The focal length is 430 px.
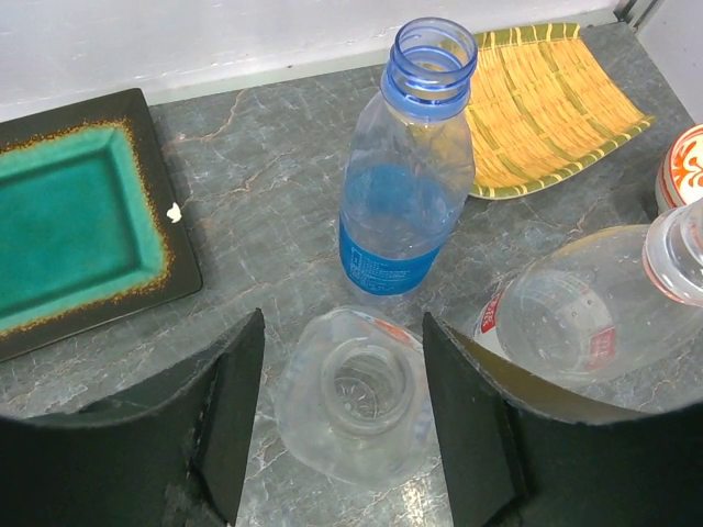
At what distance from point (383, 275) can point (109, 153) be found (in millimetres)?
269

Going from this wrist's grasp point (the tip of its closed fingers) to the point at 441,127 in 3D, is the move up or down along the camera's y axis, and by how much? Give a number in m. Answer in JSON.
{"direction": "up", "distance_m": 0.072}

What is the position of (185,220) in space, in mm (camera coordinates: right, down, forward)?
(-137, -37, 358)

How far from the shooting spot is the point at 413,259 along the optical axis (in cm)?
23.8

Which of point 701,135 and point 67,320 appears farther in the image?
point 701,135

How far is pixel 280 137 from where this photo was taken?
39.2 cm

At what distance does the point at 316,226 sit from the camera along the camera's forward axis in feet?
1.18

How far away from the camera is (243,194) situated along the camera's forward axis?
1.211 ft

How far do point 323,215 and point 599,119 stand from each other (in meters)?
0.26

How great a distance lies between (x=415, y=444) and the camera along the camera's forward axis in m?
0.29

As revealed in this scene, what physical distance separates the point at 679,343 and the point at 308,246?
0.26 meters

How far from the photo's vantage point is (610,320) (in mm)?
156

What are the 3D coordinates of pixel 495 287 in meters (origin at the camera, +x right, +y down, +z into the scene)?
(0.119, 0.018, 0.347)

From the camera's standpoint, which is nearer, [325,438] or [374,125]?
[374,125]

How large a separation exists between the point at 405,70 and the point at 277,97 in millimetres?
295

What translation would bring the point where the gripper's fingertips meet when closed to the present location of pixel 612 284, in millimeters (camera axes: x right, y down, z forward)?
(95, -13, 1)

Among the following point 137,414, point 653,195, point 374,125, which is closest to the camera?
point 137,414

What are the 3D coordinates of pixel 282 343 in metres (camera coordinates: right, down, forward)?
(-0.050, 0.059, 0.324)

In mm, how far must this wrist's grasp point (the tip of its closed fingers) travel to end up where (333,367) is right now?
177

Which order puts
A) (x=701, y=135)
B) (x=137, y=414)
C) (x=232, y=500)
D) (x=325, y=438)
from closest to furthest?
(x=137, y=414) < (x=232, y=500) < (x=325, y=438) < (x=701, y=135)

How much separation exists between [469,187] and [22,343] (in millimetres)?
321

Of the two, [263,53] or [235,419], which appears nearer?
[235,419]

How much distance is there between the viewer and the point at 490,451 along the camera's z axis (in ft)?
0.26

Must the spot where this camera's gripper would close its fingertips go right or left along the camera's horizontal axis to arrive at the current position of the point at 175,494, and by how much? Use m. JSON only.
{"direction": "left", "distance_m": 0.027}

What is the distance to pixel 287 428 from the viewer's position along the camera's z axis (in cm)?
30.0

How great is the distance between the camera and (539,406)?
7.3 centimetres

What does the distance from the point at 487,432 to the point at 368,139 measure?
0.420ft
